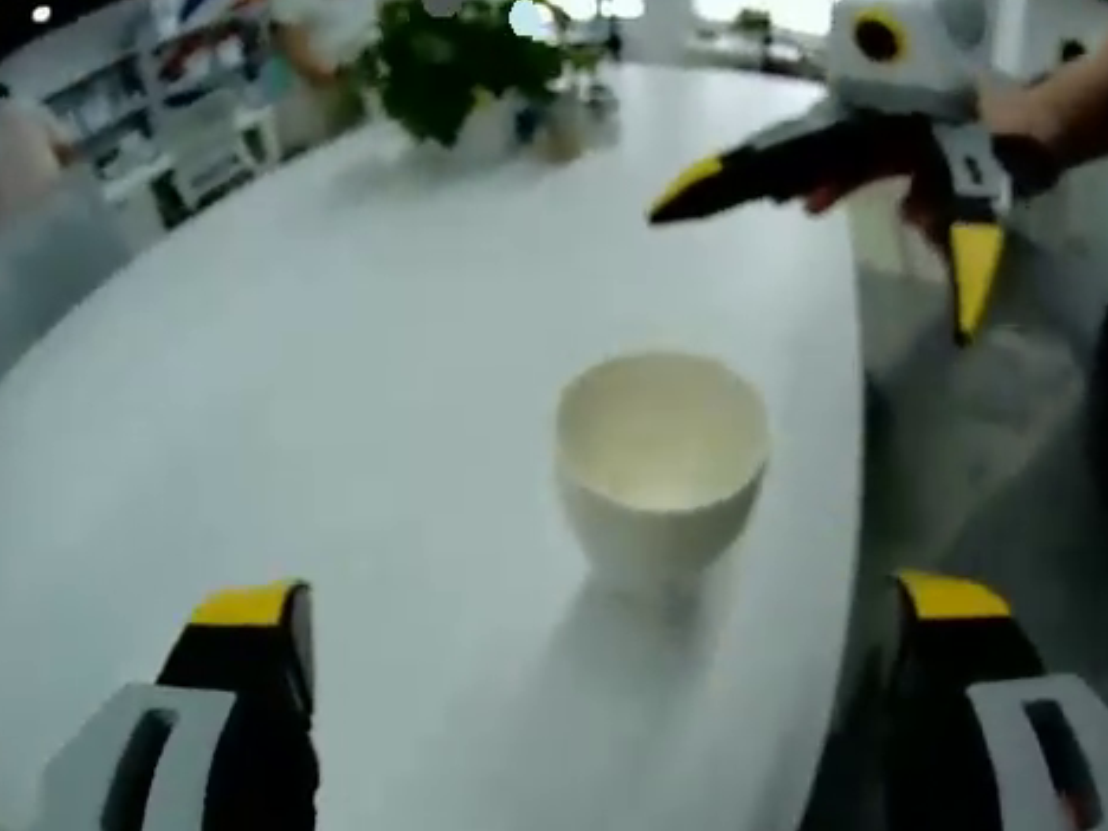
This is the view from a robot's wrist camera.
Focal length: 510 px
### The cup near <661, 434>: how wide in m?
About 0.069 m

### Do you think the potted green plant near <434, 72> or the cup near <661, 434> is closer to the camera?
The cup

